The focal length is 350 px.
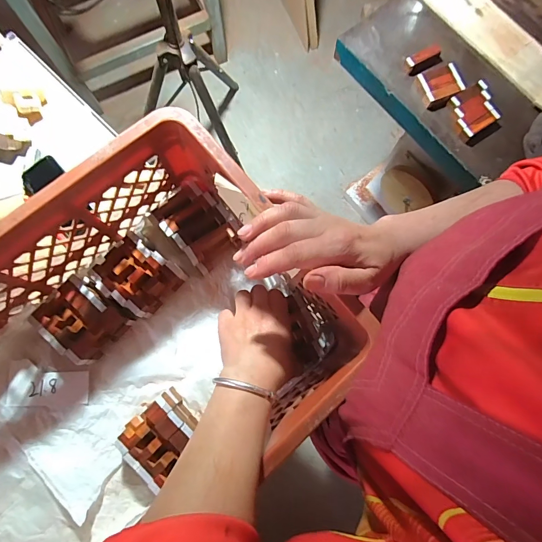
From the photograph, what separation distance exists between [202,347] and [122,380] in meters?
0.115

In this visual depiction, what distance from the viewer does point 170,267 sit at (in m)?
0.452

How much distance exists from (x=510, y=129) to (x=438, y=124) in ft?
0.475

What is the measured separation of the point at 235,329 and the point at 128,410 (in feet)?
0.630

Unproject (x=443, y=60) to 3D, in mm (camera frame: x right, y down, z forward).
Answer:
(368, -447, 787)

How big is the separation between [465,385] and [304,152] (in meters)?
1.533

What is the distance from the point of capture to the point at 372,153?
1601mm

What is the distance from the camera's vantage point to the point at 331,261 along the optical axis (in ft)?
1.035

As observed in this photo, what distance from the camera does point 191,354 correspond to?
46.1 centimetres

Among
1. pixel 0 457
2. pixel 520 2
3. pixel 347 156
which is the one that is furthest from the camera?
pixel 347 156

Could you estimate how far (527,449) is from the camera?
0.164m

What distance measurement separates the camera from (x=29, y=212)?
0.334 m

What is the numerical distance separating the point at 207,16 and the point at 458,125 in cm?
118.8

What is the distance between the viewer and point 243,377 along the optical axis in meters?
0.335

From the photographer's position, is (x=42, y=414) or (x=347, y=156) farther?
(x=347, y=156)

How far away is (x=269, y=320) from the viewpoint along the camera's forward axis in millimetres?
409

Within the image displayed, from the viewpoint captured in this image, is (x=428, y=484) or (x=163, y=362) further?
(x=163, y=362)

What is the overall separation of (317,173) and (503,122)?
89.3 cm

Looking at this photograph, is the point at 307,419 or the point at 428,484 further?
the point at 307,419

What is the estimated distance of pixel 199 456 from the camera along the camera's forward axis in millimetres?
276

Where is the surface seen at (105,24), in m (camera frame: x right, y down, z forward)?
(-0.806, -1.190, 1.769)

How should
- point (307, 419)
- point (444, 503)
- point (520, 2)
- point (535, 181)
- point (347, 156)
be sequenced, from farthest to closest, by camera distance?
point (347, 156) → point (520, 2) → point (535, 181) → point (307, 419) → point (444, 503)

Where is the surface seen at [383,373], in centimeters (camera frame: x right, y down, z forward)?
(8.2, 7.6, 25.5)
